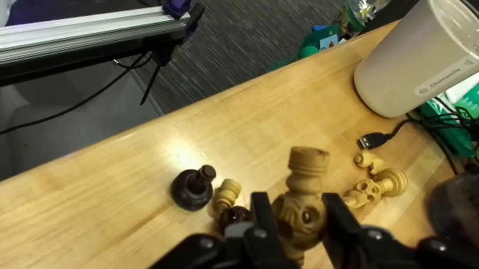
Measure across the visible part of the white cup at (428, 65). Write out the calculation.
True span: about 8.7 cm
Edges: (402, 19), (443, 91)
Span in the image = sqrt((443 - 402)^2 + (91 - 19)^2) = 83 px
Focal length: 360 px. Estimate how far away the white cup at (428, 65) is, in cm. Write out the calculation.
Depth = focal length * true span / span in the image = 360 * 8.7 / 83 = 37.7 cm
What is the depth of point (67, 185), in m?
0.231
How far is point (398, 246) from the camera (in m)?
0.122
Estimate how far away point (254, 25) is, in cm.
208.2
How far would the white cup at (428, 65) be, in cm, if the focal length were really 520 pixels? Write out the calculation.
Depth = focal length * true span / span in the image = 520 * 8.7 / 83 = 54.5 cm
